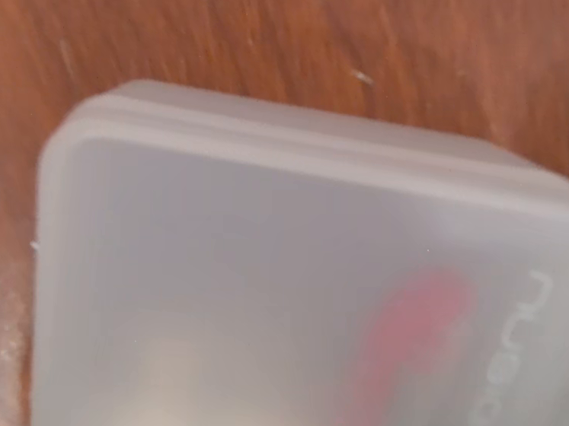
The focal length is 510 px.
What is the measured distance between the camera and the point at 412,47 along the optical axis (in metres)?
0.08

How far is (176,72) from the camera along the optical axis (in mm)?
76

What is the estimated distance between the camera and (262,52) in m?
0.08

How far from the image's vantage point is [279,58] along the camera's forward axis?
7.7cm

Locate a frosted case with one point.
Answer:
(320, 319)

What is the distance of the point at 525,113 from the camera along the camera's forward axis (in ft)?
0.28

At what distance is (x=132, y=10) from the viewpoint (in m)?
0.07

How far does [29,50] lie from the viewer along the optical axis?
72 millimetres

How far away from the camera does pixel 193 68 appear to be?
7.6 centimetres

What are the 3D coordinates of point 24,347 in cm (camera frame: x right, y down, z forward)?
(-4.8, 2.3, 9.2)
